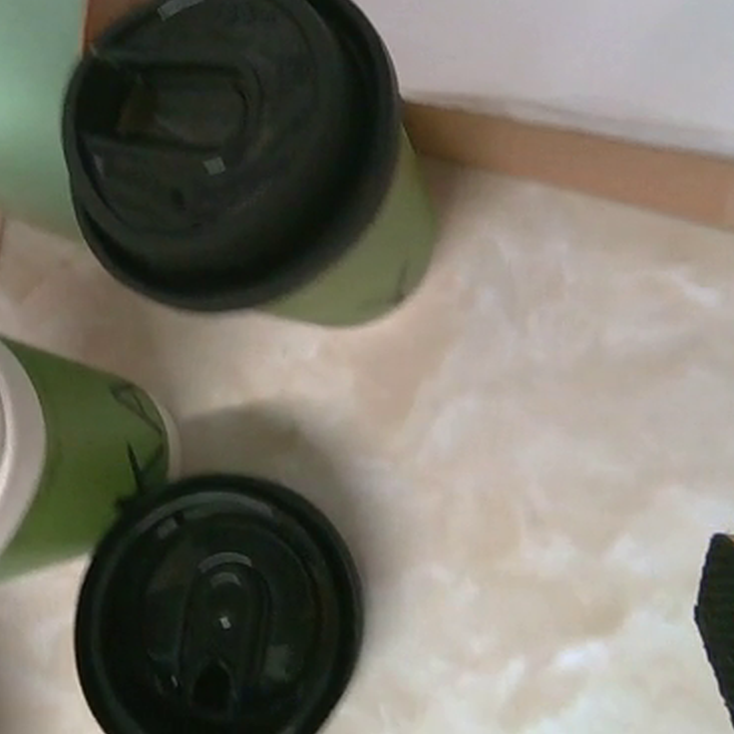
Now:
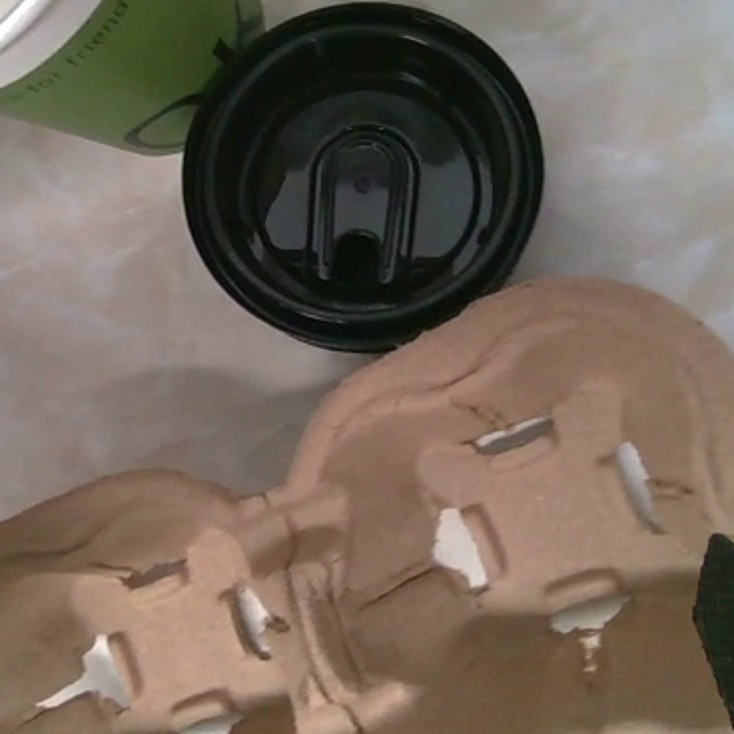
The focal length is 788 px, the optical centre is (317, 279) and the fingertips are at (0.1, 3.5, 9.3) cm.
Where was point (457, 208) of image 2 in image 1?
[298, 646]
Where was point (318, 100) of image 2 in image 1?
[191, 543]
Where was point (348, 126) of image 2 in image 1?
[215, 561]
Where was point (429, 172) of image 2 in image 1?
[279, 607]
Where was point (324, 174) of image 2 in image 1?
[193, 607]
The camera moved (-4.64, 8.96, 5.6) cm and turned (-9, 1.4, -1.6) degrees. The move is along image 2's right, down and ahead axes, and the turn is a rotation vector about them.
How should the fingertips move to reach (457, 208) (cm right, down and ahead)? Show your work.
Same point in image 1: (298, 646)
Lens distortion: small
Corrected for the turn = (298, 646) rotated by (9, -1.4, 1.6) degrees = (272, 504)
Parallax in y = 504 − 208 = 296 px
Pixels from centre = 504 − 279 = 225 px
Depth = (focal length × move down − pixels from centre × move ahead) ÷ parallax = (788 × 8.96 − 225 × 5.6) ÷ 296 = (7060.48 − 1260) ÷ 296 = 5800.48 ÷ 296 = 19.6 cm
Right of the camera = (x − centre x) × depth ÷ focal length = (457 − 317) × 19.6 ÷ 788 = 3.5 cm
Down from the camera = (y − centre y) × depth ÷ focal length = (208 − 279) × 19.6 ÷ 788 = -1.8 cm
Offset = (right, down, depth) − fingertips = (3.5, -1.8, 19.6) − (0.1, 3.5, 9.3) = (3.4, -5.3, 10.3) cm
Between the fingers? no
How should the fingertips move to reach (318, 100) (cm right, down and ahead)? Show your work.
Same point in image 1: (191, 543)
Lens distortion: small
Corrected for the turn = (191, 543) rotated by (9, -1.4, 1.6) degrees = (171, 408)
Parallax in y = 408 − 100 = 308 px
Pixels from centre = 408 − 279 = 129 px
Depth = (focal length × move down − pixels from centre × move ahead) ÷ parallax = (788 × 8.96 − 129 × 5.6) ÷ 308 = (7060.48 − 722.4) ÷ 308 = 6338.08 ÷ 308 = 20.6 cm
Right of the camera = (x − centre x) × depth ÷ focal length = (318 − 317) × 20.6 ÷ 788 = 0.0 cm
Down from the camera = (y − centre y) × depth ÷ focal length = (100 − 279) × 20.6 ÷ 788 = -4.7 cm
Offset = (right, down, depth) − fingertips = (0.0, -4.7, 20.6) − (0.1, 3.5, 9.3) = (-0.1, -8.2, 11.3) cm
Between the fingers? no
